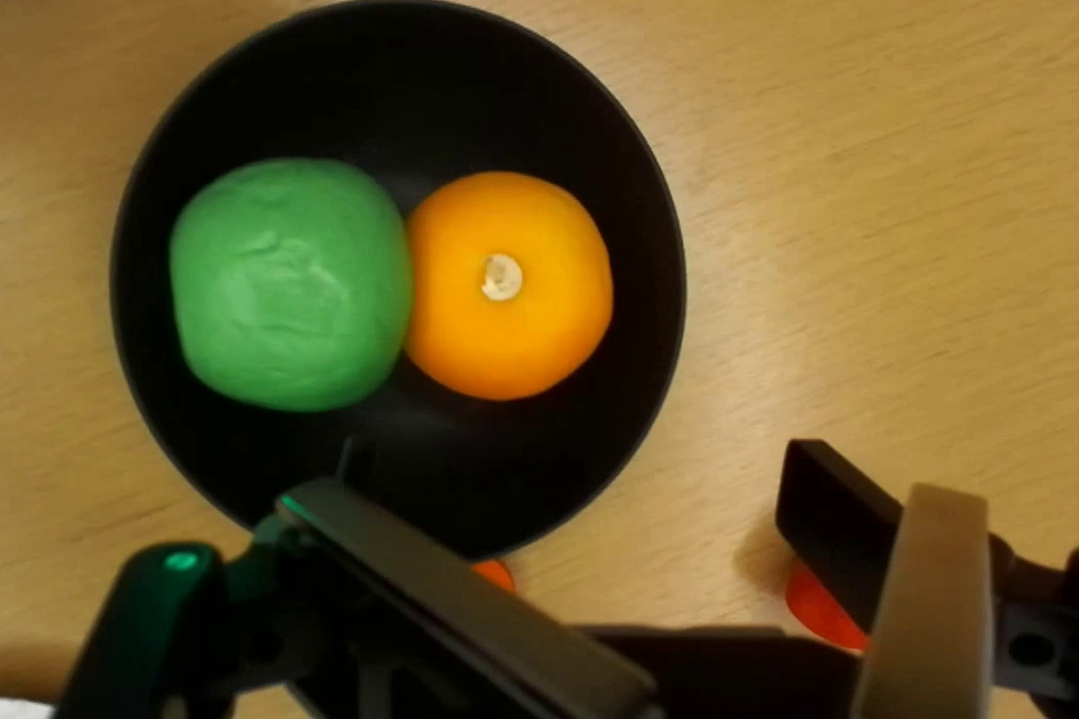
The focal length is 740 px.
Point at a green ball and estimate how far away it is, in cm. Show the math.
Pixel: (290, 250)
Edge pixels: (291, 158), (291, 410)
Span in pixels = 410 - 158 = 252 px
Physical span ≈ 7.8 cm
Distance = focal length * physical span / span in pixels = 740 * 7.8 / 252 = 22.9 cm
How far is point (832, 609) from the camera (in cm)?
28.0
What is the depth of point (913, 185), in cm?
29.4
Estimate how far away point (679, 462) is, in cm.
29.8
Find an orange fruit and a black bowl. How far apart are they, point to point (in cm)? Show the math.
Orange fruit: pixel (510, 316), depth ≈ 24.2 cm
Black bowl: pixel (403, 86), depth ≈ 26.6 cm
Offset across the image ≈ 9.1 cm
Depth offset = 26.6 - 24.2 = 2.4 cm
Distance = sqrt(offset across the image^2 + depth offset^2) = sqrt(9.1^2 + 2.4^2) = 9.4 cm
